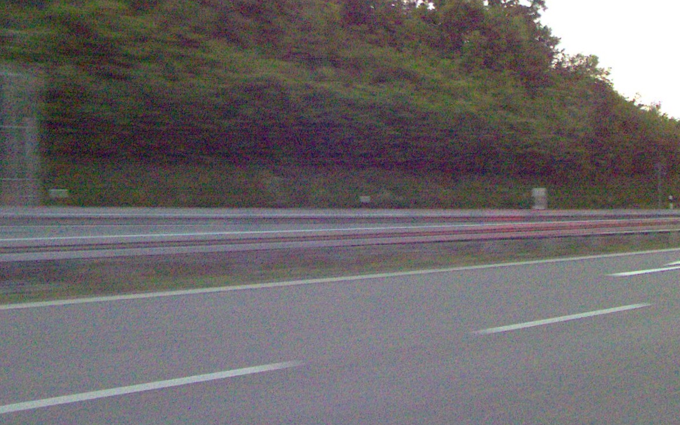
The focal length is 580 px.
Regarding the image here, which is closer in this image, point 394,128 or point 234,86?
point 234,86

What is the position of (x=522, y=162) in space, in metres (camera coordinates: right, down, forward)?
(10.98, -2.91, 34.74)

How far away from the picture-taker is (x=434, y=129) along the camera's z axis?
1199 inches

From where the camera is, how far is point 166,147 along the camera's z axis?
916 inches

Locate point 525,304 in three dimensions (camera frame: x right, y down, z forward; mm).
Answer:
(2476, 1179, 7775)

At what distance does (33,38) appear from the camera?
22263mm

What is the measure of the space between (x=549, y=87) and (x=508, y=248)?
3374 centimetres

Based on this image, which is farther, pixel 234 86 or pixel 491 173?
pixel 491 173

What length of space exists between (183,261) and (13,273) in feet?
8.82

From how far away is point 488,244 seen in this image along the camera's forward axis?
14.5 metres

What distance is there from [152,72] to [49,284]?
49.3 feet

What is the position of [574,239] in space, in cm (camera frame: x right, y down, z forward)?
(668, 73, 1649)

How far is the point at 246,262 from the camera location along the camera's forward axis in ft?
35.7

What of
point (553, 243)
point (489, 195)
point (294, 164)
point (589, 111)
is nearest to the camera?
point (553, 243)

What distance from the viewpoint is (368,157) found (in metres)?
28.6

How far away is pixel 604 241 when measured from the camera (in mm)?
16974

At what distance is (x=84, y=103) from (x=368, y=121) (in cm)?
1265

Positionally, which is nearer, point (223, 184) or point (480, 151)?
point (223, 184)

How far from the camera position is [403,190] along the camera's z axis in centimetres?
2797

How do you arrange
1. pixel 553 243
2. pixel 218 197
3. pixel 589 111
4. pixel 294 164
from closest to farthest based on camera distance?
pixel 553 243 < pixel 218 197 < pixel 294 164 < pixel 589 111

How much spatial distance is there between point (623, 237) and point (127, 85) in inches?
722

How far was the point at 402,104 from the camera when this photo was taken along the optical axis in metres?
29.0

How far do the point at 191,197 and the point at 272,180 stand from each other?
3.77 m
